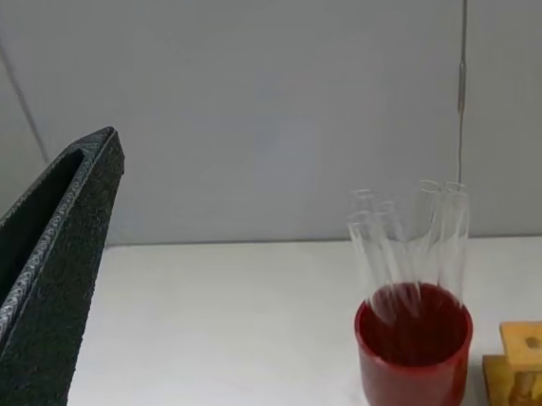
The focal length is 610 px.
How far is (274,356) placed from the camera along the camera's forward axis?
54.3 centimetres

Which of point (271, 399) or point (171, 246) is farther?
point (171, 246)

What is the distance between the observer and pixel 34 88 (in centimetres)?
58.7

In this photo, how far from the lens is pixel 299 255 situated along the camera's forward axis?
25.28 inches

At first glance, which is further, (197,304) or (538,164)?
(197,304)

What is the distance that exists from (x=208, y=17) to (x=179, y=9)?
0.082 feet

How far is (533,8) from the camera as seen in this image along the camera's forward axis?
1.530 ft

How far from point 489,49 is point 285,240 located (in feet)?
0.947

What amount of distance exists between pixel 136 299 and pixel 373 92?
311 millimetres

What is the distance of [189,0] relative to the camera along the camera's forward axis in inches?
20.01

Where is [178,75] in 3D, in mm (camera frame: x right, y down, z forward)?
(-82, -116, 554)

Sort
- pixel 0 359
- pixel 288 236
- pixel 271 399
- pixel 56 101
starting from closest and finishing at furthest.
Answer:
1. pixel 0 359
2. pixel 271 399
3. pixel 56 101
4. pixel 288 236

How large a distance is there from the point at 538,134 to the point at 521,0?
4.99 inches

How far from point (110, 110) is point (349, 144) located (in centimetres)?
23.0

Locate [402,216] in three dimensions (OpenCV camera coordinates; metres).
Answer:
(0.135, 0.013, 0.616)

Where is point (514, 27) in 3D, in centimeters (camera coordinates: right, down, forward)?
(19.9, -14.3, 47.8)

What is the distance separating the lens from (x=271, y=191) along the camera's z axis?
2.035 ft

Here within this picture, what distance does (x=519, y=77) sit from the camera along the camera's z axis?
19.82 inches

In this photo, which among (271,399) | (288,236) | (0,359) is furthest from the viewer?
(288,236)

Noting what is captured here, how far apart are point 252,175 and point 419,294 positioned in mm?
222

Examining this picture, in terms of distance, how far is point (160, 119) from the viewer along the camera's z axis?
587 millimetres

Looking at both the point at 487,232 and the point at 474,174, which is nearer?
the point at 474,174

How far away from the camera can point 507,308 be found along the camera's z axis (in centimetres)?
54.0
